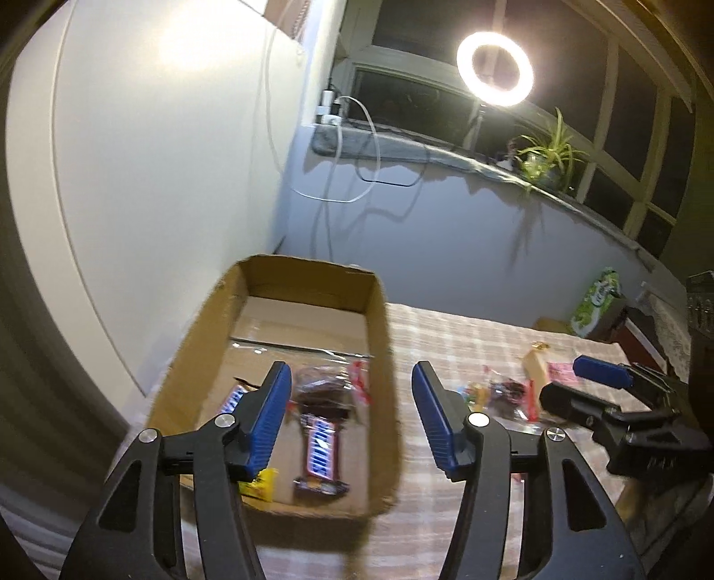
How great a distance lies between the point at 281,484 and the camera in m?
0.171

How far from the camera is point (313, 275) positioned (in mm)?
329

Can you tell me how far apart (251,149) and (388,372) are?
395mm

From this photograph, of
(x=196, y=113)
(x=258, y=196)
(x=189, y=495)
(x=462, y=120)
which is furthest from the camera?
(x=462, y=120)

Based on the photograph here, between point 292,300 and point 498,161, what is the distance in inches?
55.07

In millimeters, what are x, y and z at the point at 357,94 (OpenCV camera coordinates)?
(28, -1027, 1121)

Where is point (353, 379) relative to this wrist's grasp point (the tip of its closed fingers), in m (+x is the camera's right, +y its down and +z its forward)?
(0.002, 0.040, 0.108)

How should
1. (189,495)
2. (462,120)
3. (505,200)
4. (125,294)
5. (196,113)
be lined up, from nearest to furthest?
(189,495)
(125,294)
(196,113)
(505,200)
(462,120)

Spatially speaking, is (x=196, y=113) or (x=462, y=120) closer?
(x=196, y=113)

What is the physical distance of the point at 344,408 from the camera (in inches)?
8.60

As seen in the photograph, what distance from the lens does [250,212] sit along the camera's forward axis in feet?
1.504

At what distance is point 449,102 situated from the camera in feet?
3.570

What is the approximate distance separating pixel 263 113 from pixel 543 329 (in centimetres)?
111.8

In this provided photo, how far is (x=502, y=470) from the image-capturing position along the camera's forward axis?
0.050 m

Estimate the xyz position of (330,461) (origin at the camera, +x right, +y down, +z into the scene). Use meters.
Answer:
(-0.015, 0.123, 0.177)

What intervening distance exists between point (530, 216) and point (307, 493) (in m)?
0.854

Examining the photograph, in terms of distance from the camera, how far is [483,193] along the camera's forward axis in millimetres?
657

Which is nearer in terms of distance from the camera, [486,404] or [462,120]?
[486,404]

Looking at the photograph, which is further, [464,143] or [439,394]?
[464,143]

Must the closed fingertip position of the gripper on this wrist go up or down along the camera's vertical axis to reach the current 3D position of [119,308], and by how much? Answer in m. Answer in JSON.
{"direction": "up", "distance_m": 0.025}

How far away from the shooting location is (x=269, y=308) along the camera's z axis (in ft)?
1.076

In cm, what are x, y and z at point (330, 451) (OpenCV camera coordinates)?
(-1.6, 11.7, 18.3)

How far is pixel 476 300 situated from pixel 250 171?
0.780 meters

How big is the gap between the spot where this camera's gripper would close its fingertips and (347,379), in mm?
108

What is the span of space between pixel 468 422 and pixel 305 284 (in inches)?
11.30

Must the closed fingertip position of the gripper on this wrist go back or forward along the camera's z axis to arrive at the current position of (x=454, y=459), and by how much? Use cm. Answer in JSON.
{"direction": "back", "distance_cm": 6.8}

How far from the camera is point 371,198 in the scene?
0.701 m
